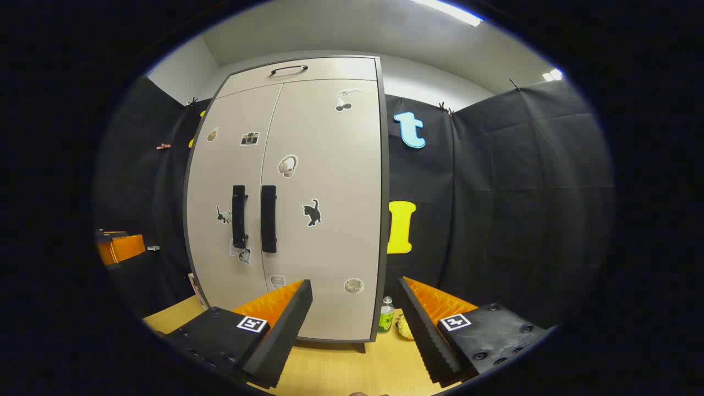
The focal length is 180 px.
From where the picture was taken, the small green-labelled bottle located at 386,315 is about 0.483 meters away.
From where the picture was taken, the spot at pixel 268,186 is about 0.306 meters away.
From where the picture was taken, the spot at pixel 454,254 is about 0.948 meters away.
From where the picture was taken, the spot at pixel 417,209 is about 1.058 meters away.
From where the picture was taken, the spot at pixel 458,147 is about 1.037 meters away.
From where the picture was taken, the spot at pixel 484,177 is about 0.849 meters away.
